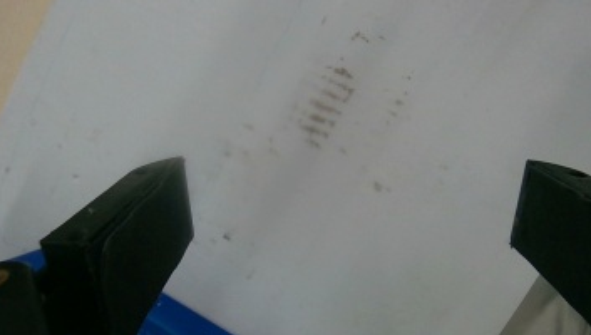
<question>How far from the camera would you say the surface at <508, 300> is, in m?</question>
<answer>0.313 meters</answer>
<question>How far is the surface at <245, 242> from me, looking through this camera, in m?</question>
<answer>0.336 meters</answer>
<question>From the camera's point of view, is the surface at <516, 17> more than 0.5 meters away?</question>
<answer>nope</answer>
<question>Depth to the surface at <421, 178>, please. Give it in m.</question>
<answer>0.311 meters</answer>
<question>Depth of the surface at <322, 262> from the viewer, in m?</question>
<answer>0.330 meters</answer>
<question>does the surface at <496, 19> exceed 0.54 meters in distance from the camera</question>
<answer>nope</answer>
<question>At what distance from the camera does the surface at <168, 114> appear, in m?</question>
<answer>0.333 meters</answer>
